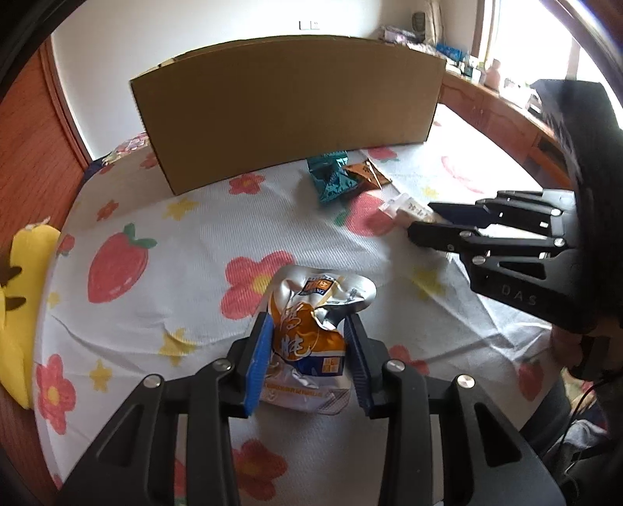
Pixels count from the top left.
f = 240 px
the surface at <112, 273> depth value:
15 centimetres
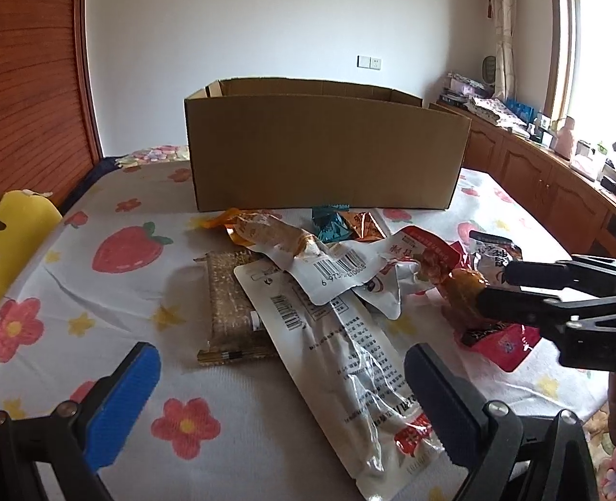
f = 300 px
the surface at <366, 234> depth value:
26 centimetres
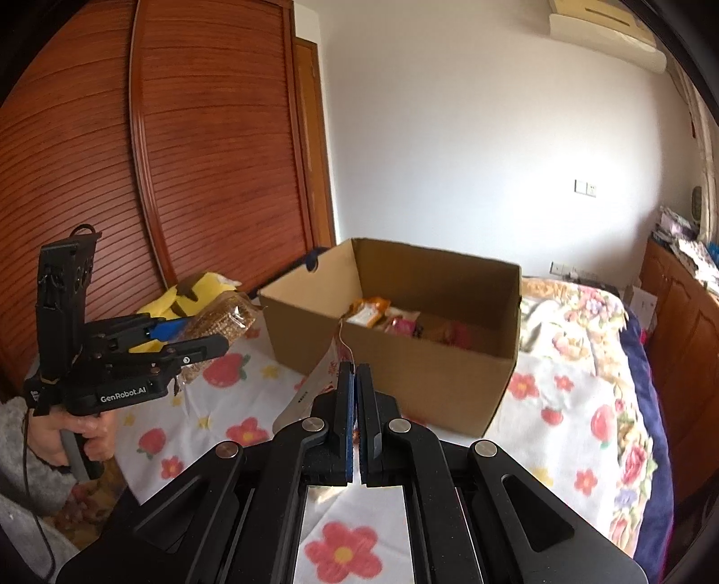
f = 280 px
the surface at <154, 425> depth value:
28 centimetres
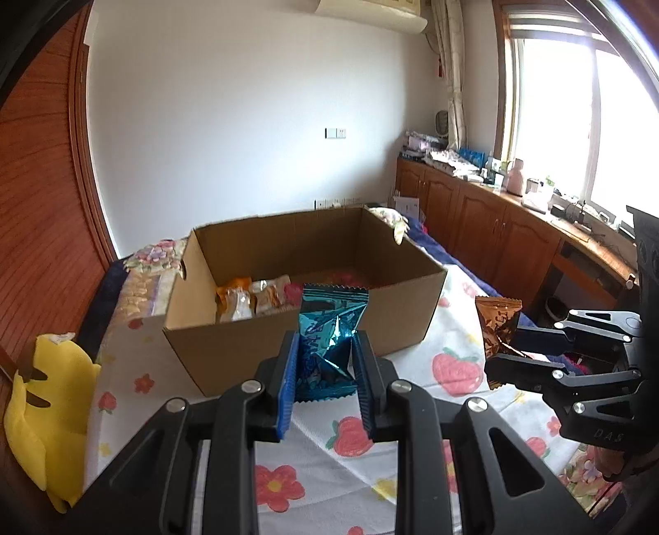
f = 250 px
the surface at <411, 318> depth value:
29 centimetres
